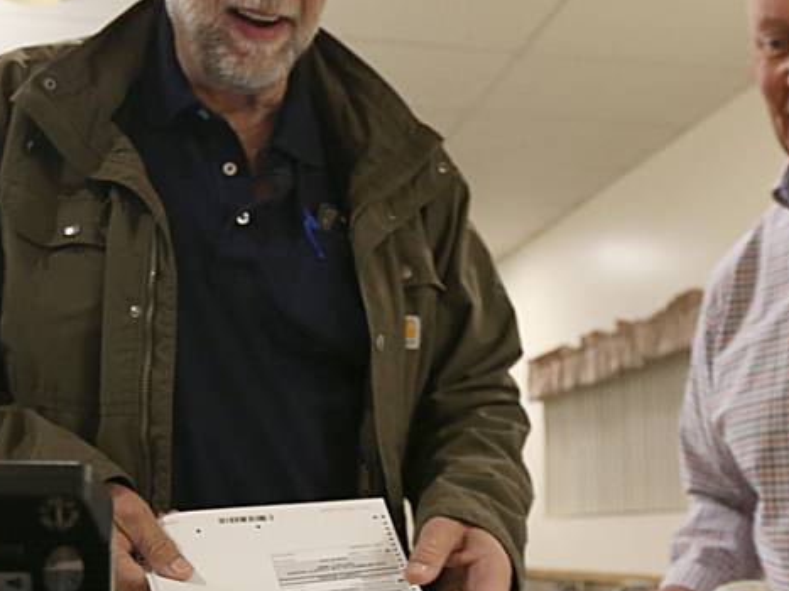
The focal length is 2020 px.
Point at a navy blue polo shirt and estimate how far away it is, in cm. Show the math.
Location: (254, 296)
Endpoints: (163, 9), (288, 502)
Size in pixels = sqrt((288 - 163)^2 + (502 - 9)^2) = 509 px
True size ≈ 40.4 cm
Depth = focal length * true size / size in pixels = 2020 * 40.4 / 509 = 160.3 cm
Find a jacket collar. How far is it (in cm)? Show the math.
Location: (330, 90)
Endpoints: (29, 80), (438, 144)
Size in pixels = sqrt((438 - 29)^2 + (144 - 80)^2) = 414 px
True size ≈ 33.5 cm
Depth = focal length * true size / size in pixels = 2020 * 33.5 / 414 = 163.5 cm
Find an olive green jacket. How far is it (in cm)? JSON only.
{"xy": [98, 274], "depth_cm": 152.8}
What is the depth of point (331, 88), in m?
1.72
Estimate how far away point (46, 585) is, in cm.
98.8
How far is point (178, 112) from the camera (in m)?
1.63
